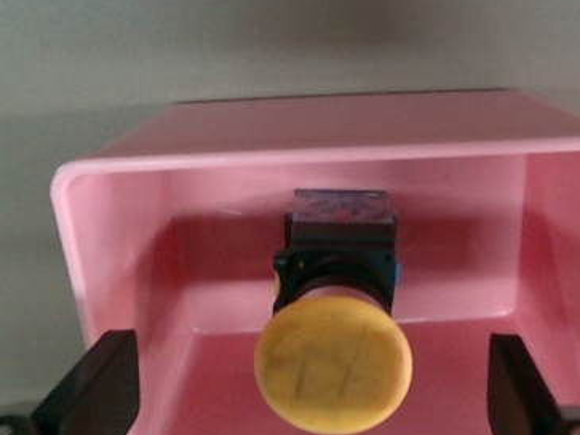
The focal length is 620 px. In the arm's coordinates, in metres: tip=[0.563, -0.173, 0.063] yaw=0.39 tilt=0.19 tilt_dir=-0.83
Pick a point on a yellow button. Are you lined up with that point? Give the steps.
Yellow button: pixel (333, 368)
Spot straight below the gripper: (319, 350)
Gap right in the image ~ 0.004 m
Gap up in the image ~ 0.006 m (measured in the arm's xy plane; from this camera angle, the point appears below the landing spot)
Image right, in the arm's axes = (cos(yaw), sin(yaw)) = (cos(0.39), sin(0.39)) = (0.925, 0.380)
Image up, in the arm's axes = (-sin(yaw), cos(yaw)) = (-0.380, 0.925)
Move = gap right * image right + gap up * image up = 0.004 * (0.925, 0.380) + 0.006 * (-0.380, 0.925) = (0.001, 0.007) m
Target = tip + move = (0.563, -0.173) + (0.001, 0.007) = (0.564, -0.166) m
Length of the move = sqrt(0.001**2 + 0.007**2) = 0.007 m
Lined up (within 0.02 m)? 0.007 < 0.02, so yes
